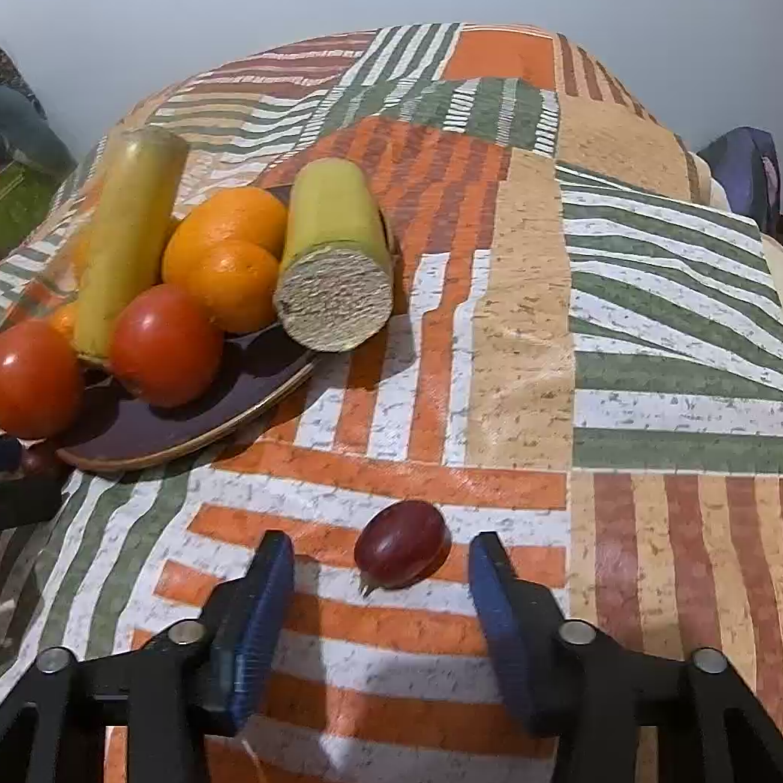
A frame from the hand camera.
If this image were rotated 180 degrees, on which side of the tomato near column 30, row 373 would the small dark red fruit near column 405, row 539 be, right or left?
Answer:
left
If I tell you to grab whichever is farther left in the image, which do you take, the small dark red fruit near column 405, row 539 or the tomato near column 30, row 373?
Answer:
the tomato
